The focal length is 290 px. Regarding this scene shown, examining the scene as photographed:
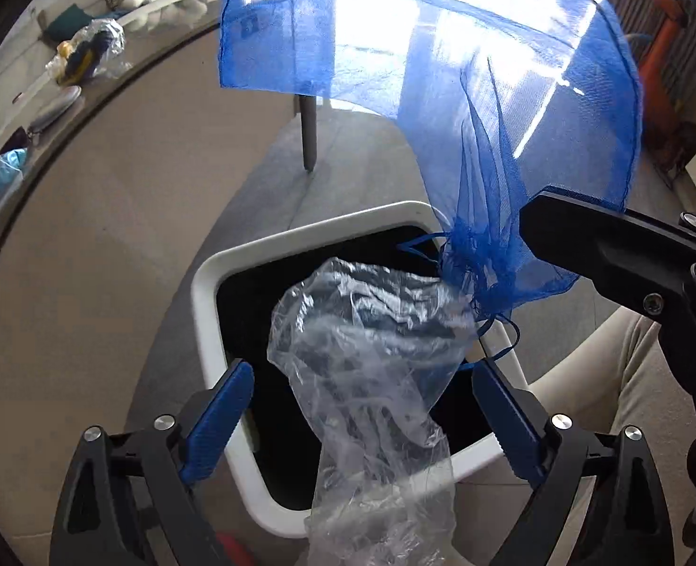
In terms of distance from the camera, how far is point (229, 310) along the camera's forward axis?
8.36 inches

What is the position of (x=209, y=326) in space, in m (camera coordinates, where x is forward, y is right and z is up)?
(0.185, -0.097, -0.030)

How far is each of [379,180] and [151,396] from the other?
64.0cm

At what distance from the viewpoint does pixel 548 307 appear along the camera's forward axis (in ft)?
1.627

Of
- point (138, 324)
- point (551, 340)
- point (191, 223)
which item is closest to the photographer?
point (138, 324)

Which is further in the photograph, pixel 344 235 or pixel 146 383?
pixel 146 383

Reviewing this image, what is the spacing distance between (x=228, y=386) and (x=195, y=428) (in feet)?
0.092

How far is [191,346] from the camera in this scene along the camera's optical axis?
0.453 m

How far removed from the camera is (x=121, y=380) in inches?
9.75

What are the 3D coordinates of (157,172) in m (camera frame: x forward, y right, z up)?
(0.229, -0.190, 0.110)

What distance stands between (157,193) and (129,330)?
15.1 centimetres

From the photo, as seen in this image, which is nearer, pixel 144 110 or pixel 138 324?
pixel 144 110

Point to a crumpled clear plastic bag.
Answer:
(360, 339)

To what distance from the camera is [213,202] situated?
1.154 ft

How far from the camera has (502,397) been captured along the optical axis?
3.10 inches

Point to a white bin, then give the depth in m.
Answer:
(209, 273), 0.198 m

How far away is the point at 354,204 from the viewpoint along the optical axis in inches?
22.99

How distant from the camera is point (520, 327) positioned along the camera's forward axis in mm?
477

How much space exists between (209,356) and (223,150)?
27.7 cm

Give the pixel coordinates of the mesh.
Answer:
(501,136)
